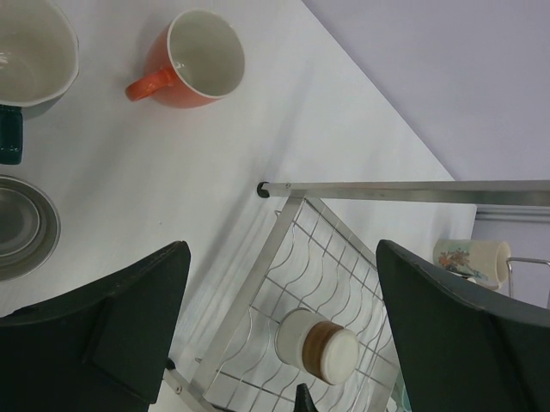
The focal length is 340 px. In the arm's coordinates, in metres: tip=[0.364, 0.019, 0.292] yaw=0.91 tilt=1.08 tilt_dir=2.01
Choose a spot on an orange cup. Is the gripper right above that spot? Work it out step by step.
Orange cup: pixel (195, 59)
Going straight down, the gripper lands at: (119, 232)
Gap right in the image ≈ 0.065 m
Gap up in the image ≈ 0.193 m
Image right, in the arm's axes = (cos(yaw), sin(yaw)) = (cos(0.91), sin(0.91)) = (0.614, 0.790)
Image up, in the arm's axes = (-sin(yaw), cos(yaw)) = (-0.790, 0.614)
Move = gap right × image right + gap up × image up = 0.065 × (0.614, 0.790) + 0.193 × (-0.790, 0.614) = (-0.113, 0.170) m
Goal = tip + move = (0.364, 0.019) + (-0.113, 0.170) = (0.251, 0.189) m
Distance to move = √((-0.113)² + 0.170²) = 0.204 m
Lined up (within 0.02 m)? 0.204 ≥ 0.02, so no
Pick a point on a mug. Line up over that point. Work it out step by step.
Mug: pixel (312, 343)
Going straight down, the gripper lands at: (119, 232)
Gap right in the image ≈ 0.190 m
Gap up in the image ≈ -0.134 m
Image right, in the arm's axes = (cos(yaw), sin(yaw)) = (cos(0.91), sin(0.91)) = (0.614, 0.790)
Image up, in the arm's axes = (-sin(yaw), cos(yaw)) = (-0.790, 0.614)
Move = gap right × image right + gap up × image up = 0.190 × (0.614, 0.790) + (-0.134) × (-0.790, 0.614) = (0.223, 0.068) m
Goal = tip + move = (0.364, 0.019) + (0.223, 0.068) = (0.587, 0.087) m
Distance to move = √(0.223² + 0.068²) = 0.233 m
Already lined up (within 0.02 m)? 0.233 ≥ 0.02, so no
